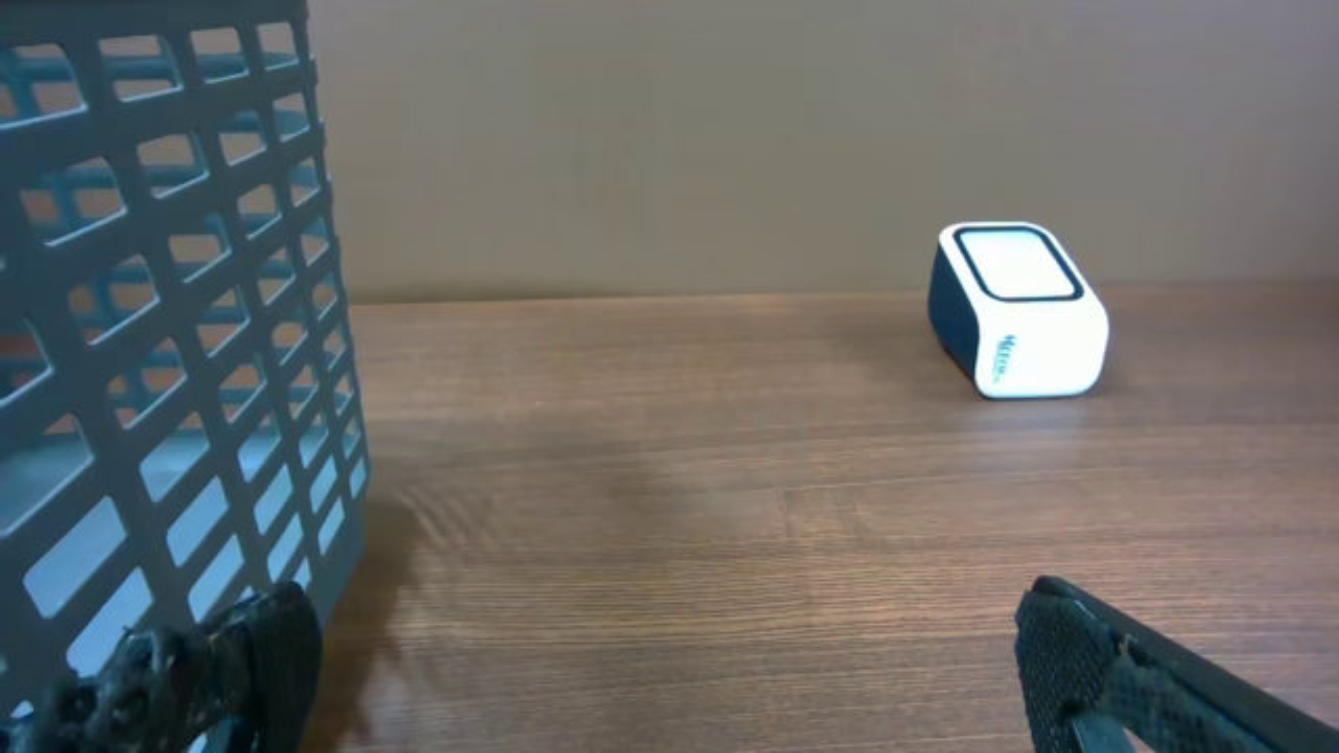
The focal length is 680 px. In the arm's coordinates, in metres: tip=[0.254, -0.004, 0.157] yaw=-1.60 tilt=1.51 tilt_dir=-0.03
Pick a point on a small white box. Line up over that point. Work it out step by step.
Small white box: pixel (1019, 325)
Where the gripper would land: below the image
Offset right in the image ≈ 0.222 m
Offset up in the image ≈ 0.334 m
Image right, in the arm's axes = (cos(yaw), sin(yaw)) = (cos(-1.60), sin(-1.60)) = (-0.029, -1.000)
Image up, in the arm's axes = (-sin(yaw), cos(yaw)) = (1.000, -0.029)
Move = offset right × image right + offset up × image up = 0.222 × (-0.029, -1.000) + 0.334 × (1.000, -0.029) = (0.328, -0.232) m
Goal = tip + move = (0.254, -0.004) + (0.328, -0.232) = (0.582, -0.236) m
Length of the move = √(0.328² + (-0.232)²) = 0.402 m
Lined up before the move (within 0.02 m)? 0.402 ≥ 0.02, so no
